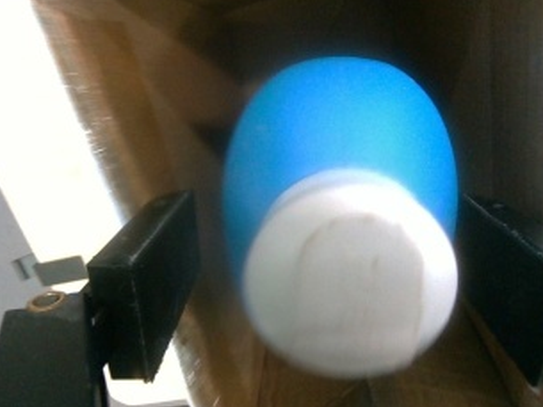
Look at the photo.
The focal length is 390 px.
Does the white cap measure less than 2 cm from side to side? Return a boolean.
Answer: False
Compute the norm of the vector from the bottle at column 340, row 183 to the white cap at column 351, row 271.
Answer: Roughly 1.4 cm.
